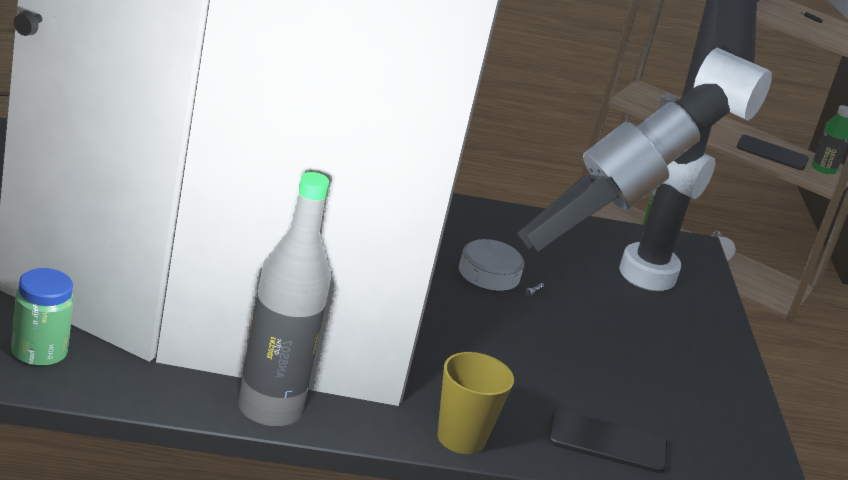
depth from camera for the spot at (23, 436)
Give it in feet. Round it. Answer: Around 9 feet.
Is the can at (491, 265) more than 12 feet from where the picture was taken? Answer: No.
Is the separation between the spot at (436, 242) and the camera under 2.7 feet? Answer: No.
